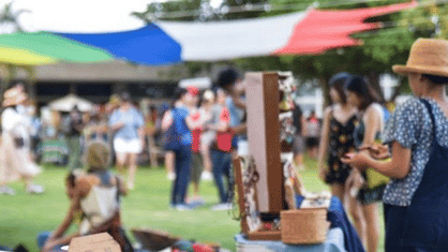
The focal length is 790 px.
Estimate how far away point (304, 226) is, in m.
3.85
